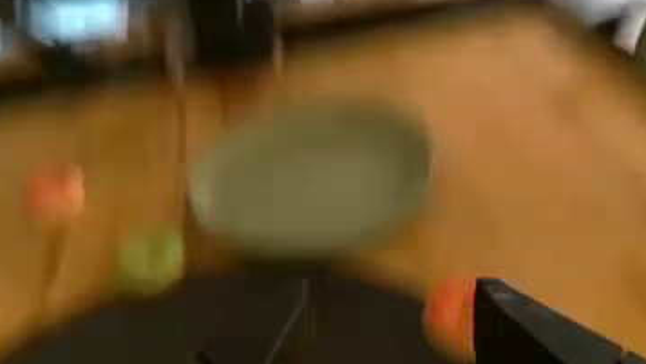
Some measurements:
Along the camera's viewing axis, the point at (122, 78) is 64 cm out.
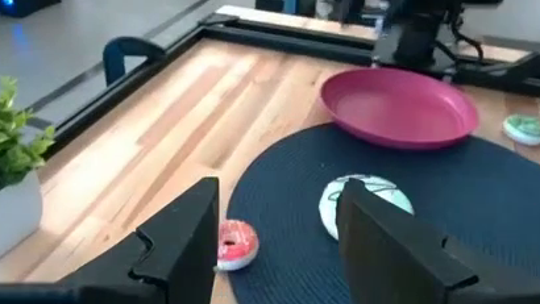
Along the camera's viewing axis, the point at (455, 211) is 45 cm out.
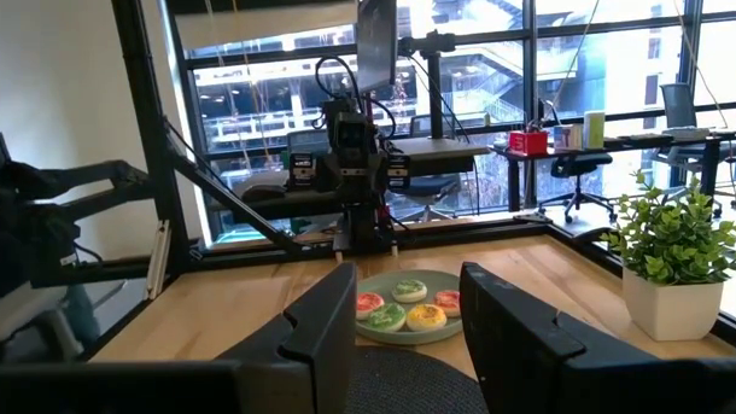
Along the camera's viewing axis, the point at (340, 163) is 61 cm out.
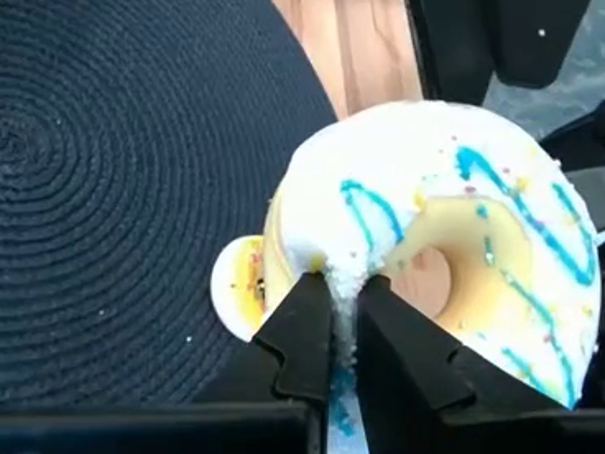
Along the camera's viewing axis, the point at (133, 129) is 24 cm out.
